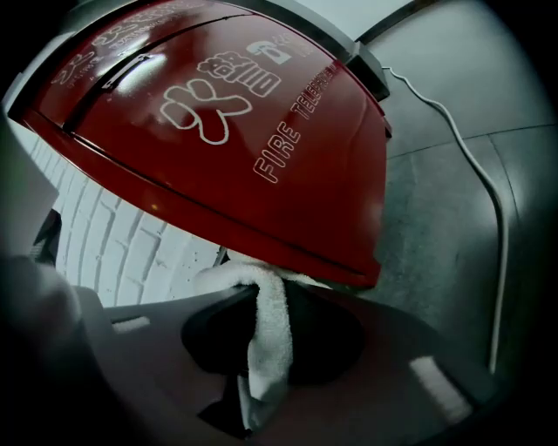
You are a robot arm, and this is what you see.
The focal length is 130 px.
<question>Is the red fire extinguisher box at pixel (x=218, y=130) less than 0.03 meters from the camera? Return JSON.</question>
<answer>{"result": false}</answer>
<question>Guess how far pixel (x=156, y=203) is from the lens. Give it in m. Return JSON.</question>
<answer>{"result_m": 0.055}</answer>
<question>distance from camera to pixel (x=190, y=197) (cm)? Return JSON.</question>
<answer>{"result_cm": 6.1}</answer>
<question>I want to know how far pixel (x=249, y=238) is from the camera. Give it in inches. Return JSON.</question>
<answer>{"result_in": 3.0}</answer>
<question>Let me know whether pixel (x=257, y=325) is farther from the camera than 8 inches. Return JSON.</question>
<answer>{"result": false}</answer>
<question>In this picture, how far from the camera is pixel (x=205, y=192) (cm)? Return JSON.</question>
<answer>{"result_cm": 6.4}</answer>
